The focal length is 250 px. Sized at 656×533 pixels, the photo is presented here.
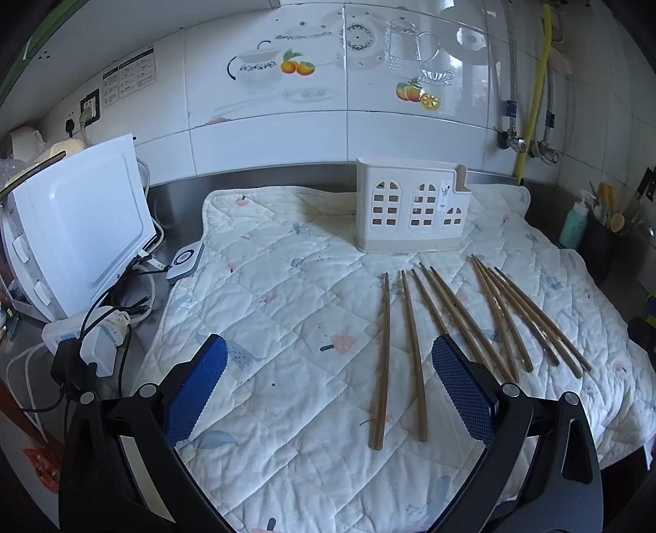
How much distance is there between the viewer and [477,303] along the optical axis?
0.30 m

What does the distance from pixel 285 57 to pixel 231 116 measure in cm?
16.0

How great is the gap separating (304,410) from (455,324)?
0.20 metres

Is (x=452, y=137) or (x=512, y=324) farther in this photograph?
(x=452, y=137)

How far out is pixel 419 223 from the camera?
0.38 meters

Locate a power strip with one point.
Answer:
[60,330]

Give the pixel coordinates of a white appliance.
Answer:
(82,229)

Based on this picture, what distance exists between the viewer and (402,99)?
1.369ft

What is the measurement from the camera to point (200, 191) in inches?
19.08

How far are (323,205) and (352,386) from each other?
368mm

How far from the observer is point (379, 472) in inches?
5.68

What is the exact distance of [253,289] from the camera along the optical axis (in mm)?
333

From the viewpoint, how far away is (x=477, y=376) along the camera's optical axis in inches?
2.86

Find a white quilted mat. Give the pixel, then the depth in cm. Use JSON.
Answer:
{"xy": [287, 287], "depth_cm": 33.7}

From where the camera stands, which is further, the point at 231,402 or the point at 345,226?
the point at 345,226

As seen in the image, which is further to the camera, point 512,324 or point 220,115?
point 220,115

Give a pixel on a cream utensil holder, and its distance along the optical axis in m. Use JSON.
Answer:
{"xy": [412, 209], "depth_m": 0.367}

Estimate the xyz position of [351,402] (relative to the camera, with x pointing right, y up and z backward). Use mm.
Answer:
(18, -122, -202)

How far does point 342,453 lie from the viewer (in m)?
0.16

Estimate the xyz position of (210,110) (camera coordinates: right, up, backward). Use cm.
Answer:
(-24.5, 31.5, -40.1)

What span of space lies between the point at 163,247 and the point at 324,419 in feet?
1.58
